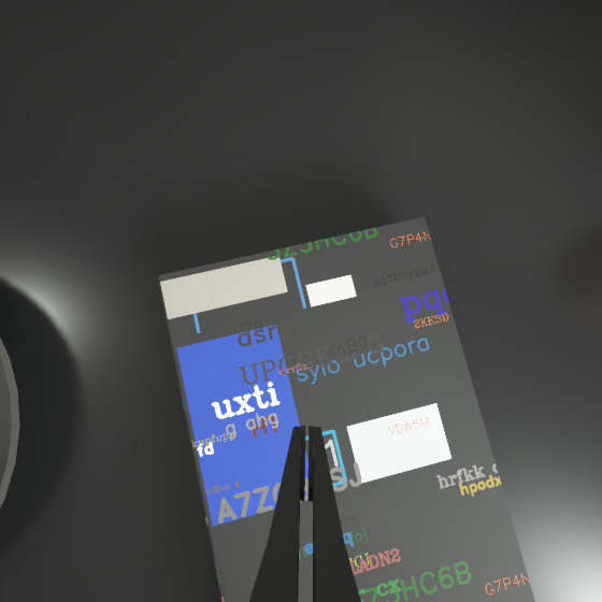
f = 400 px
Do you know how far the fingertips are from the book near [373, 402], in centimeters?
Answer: 5.6 cm
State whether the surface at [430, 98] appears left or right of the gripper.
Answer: right
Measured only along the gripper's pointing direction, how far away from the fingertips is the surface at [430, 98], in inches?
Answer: 6.0 in
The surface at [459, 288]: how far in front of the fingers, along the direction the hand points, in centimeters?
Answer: 9.1 cm
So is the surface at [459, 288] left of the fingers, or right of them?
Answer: right
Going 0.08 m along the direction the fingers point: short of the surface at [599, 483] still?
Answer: no
